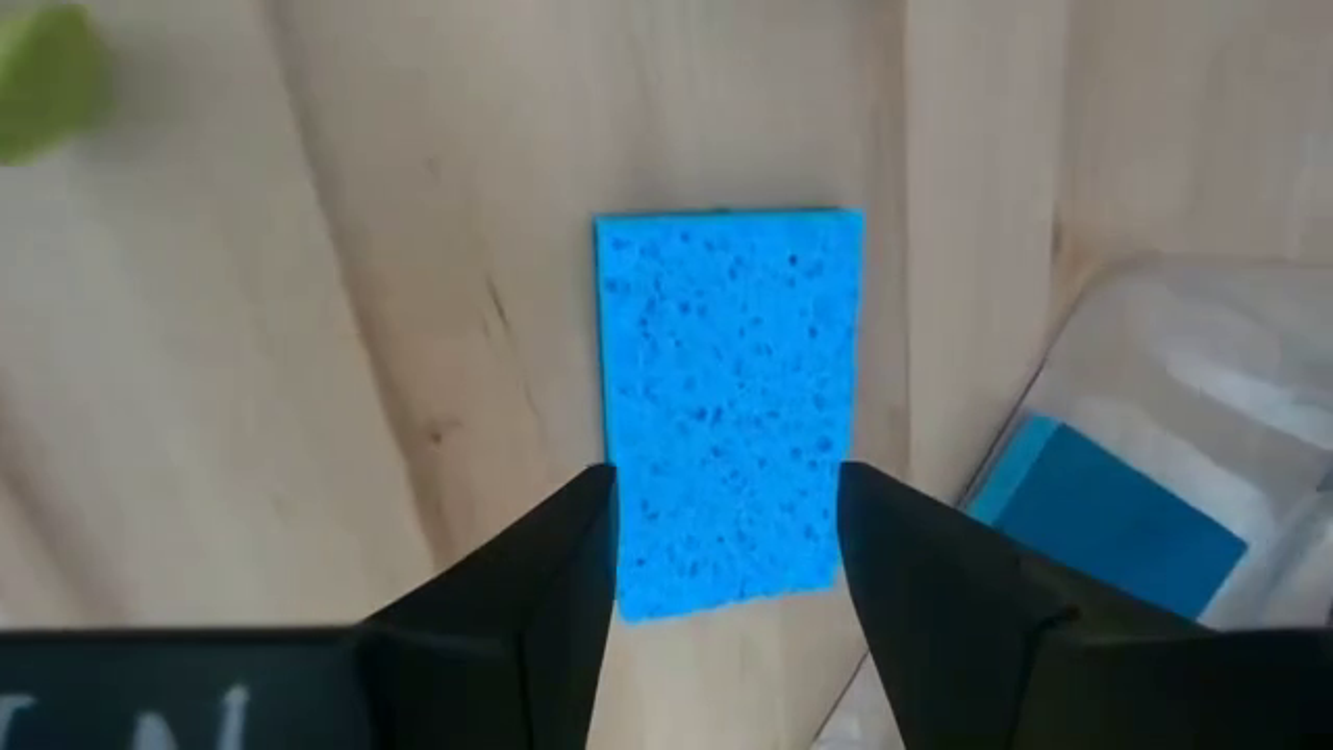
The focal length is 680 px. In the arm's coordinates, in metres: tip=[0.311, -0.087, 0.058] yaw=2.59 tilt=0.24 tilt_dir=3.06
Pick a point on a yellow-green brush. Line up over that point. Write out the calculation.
Yellow-green brush: pixel (53, 53)
Spot straight below the gripper: (666, 410)
Offset right in the image ≈ -0.114 m
Offset up in the image ≈ 0.075 m
Image right, in the arm's axes = (cos(yaw), sin(yaw)) = (cos(2.59), sin(2.59)) = (-0.852, 0.524)
Image up, in the arm's axes = (-sin(yaw), cos(yaw)) = (-0.524, -0.852)
Move = offset right · image right + offset up · image up = -0.114 · (-0.852, 0.524) + 0.075 · (-0.524, -0.852) = (0.058, -0.124) m
New position = tip + move = (0.311, -0.087) + (0.058, -0.124) = (0.369, -0.211) m
Length of the move = √(0.058² + (-0.124)²) = 0.137 m
Already lined up (within 0.02 m)? 0.137 ≥ 0.02, so no
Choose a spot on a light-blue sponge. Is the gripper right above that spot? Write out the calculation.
Light-blue sponge: pixel (723, 284)
Spot straight below the gripper: (666, 410)
Offset right in the image ≈ 0.013 m
Offset up in the image ≈ 0.029 m
Image right, in the arm's axes = (cos(yaw), sin(yaw)) = (cos(2.59), sin(2.59)) = (-0.852, 0.524)
Image up, in the arm's axes = (-sin(yaw), cos(yaw)) = (-0.524, -0.852)
Move = offset right · image right + offset up · image up = 0.013 · (-0.852, 0.524) + 0.029 · (-0.524, -0.852) = (-0.026, -0.018) m
New position = tip + move = (0.311, -0.087) + (-0.026, -0.018) = (0.285, -0.105) m
Length of the move = √((-0.026)² + (-0.018)²) = 0.032 m
Lined up (within 0.02 m)? 0.032 ≥ 0.02, so no
